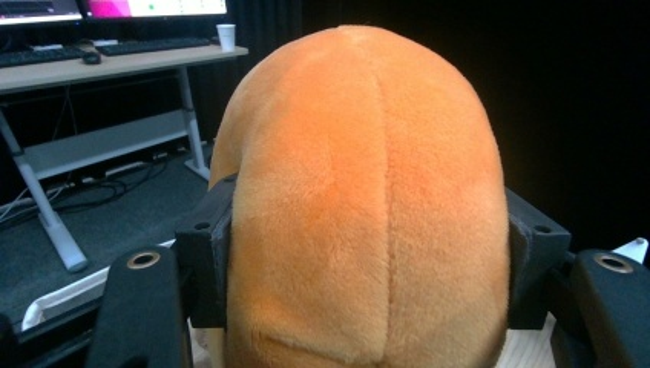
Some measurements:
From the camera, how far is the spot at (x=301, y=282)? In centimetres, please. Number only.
6.4
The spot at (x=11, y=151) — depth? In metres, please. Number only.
1.275
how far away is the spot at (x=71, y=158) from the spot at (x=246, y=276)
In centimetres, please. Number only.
183.3
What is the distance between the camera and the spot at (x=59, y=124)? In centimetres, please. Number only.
151.6
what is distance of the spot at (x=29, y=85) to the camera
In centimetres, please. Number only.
97.5
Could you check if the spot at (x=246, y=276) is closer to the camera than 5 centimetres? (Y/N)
N
